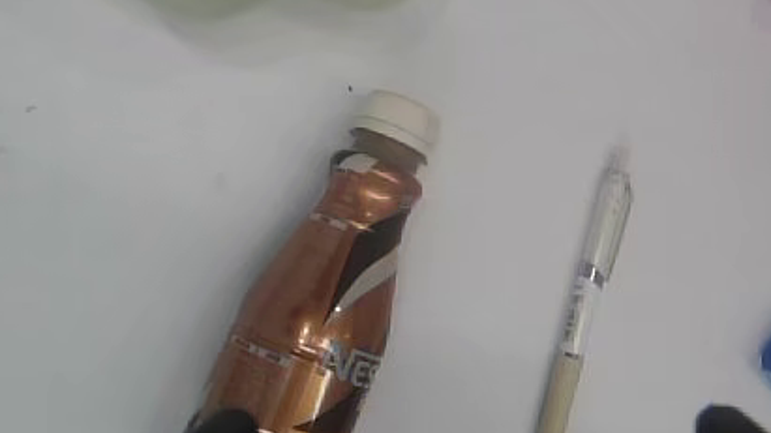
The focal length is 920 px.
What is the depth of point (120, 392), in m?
0.366
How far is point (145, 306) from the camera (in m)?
0.368
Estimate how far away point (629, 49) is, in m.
0.416
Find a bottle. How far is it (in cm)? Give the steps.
Location: (301, 357)
Opposite edges: (259, 278), (387, 331)
Size in the image = √((387 − 259)² + (331 − 278)²) = 139 px
True size ≈ 5.2 cm
Depth = focal length × true size ÷ size in the image = 920 × 5.2 ÷ 139 = 34.4 cm
